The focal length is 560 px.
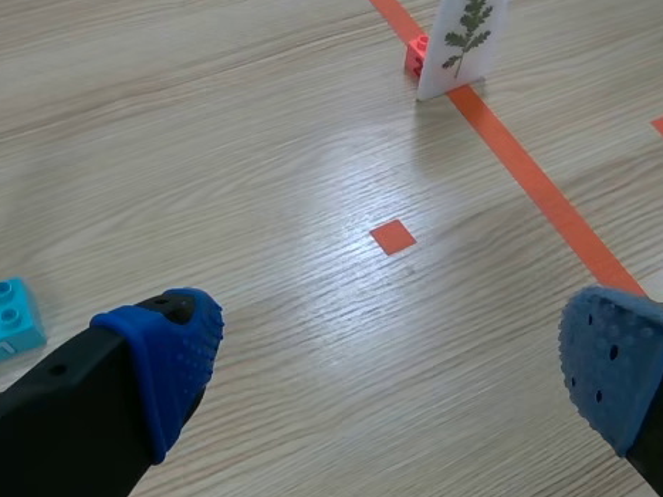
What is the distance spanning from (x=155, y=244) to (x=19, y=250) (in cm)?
7.5

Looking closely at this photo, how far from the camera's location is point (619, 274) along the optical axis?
31.4 cm

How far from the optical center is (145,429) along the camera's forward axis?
0.102 m

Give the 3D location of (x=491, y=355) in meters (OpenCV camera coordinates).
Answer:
(0.084, 0.056, 0.285)

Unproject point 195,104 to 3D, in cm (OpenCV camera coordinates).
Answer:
(-9.0, -9.5, 38.0)

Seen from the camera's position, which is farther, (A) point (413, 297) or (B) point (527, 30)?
(B) point (527, 30)

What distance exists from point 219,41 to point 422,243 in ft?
0.715

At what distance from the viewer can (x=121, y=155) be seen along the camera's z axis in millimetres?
354

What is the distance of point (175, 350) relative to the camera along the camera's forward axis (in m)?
0.103

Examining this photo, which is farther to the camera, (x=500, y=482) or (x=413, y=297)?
(x=413, y=297)

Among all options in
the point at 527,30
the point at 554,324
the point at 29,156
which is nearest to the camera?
the point at 554,324

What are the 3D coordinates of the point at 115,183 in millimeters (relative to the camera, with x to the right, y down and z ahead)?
(-129, -38, 341)

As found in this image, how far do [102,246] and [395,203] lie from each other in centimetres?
17.0

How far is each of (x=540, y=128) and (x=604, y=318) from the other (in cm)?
30.4

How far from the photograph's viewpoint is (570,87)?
39.9 cm

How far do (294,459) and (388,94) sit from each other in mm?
251

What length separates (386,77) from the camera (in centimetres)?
39.9

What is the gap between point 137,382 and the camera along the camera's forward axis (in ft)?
0.320

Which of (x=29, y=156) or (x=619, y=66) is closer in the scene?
(x=29, y=156)

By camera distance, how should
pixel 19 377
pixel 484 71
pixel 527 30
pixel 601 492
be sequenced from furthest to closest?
1. pixel 527 30
2. pixel 484 71
3. pixel 19 377
4. pixel 601 492

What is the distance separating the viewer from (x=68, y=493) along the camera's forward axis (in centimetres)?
8.1

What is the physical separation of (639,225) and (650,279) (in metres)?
0.038

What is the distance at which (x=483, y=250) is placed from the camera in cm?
32.1
